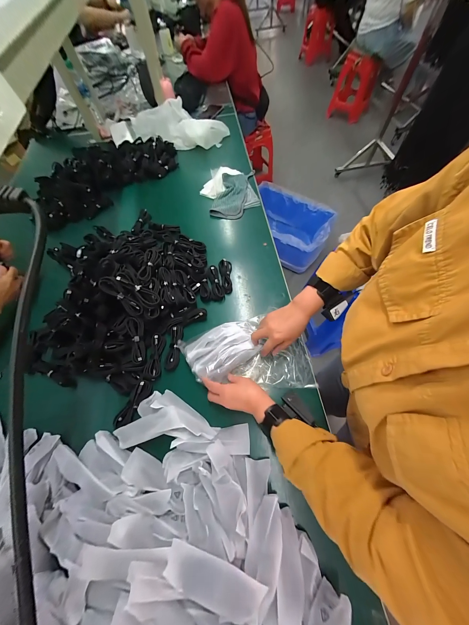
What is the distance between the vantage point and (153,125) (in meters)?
0.86

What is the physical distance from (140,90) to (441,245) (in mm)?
1722

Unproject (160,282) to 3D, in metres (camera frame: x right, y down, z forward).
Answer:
(-0.198, -0.081, 0.571)

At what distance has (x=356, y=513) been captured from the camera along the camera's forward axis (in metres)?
0.23

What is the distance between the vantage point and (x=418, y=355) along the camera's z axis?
18.3cm

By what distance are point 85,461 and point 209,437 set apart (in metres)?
0.24

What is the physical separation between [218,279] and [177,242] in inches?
7.71

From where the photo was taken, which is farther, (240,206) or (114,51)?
(114,51)

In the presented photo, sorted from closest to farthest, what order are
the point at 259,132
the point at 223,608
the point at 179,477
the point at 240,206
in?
1. the point at 223,608
2. the point at 179,477
3. the point at 240,206
4. the point at 259,132

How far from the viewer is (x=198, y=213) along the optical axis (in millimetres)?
890

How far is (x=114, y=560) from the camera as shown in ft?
1.06

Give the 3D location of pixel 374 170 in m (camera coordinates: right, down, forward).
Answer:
(1.214, -1.237, 1.845)

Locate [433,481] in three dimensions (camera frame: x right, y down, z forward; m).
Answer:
(0.147, 0.125, 0.157)

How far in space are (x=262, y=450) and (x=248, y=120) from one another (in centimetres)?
182.8

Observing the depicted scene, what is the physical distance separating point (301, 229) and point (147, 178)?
1156 mm

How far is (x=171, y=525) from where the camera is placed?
0.38 metres

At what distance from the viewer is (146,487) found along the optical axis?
40.7 centimetres

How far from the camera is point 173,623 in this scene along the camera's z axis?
0.30 m

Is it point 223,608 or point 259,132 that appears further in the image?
point 259,132

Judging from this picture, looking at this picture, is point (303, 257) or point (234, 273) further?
point (303, 257)

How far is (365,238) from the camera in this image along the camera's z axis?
14.44 inches

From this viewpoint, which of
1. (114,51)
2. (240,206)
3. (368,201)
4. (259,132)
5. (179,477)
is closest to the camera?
(179,477)

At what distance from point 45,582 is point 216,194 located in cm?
99.7
